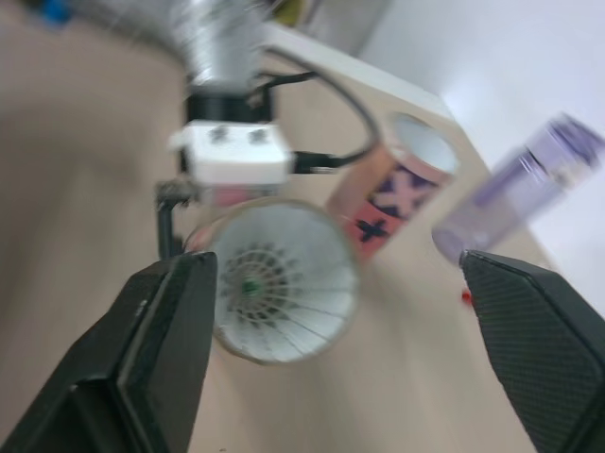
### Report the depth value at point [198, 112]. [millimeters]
226 millimeters

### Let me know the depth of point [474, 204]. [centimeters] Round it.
43 centimeters

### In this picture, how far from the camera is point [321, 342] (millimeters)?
161 millimeters

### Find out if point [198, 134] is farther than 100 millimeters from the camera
Yep

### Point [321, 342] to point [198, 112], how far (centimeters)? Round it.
15 centimeters

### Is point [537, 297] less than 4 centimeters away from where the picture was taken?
Nope

